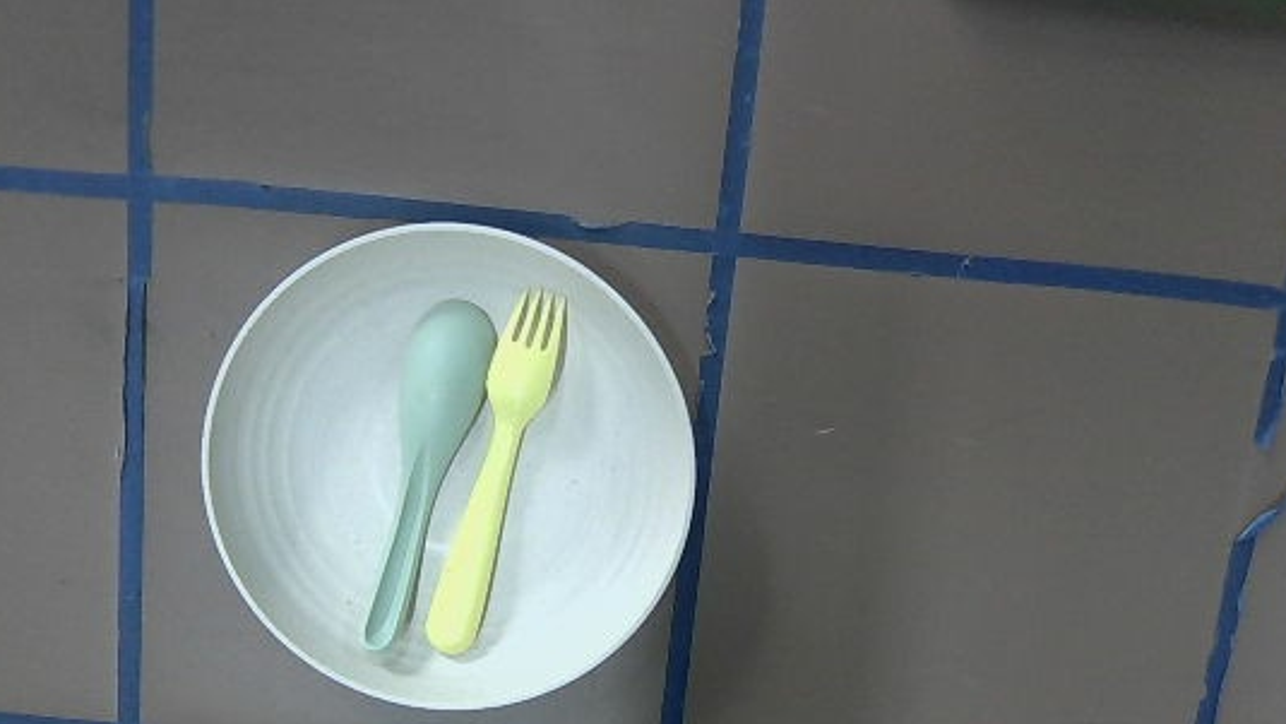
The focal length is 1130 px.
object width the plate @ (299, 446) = 7.6 inches
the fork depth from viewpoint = 17.7 inches
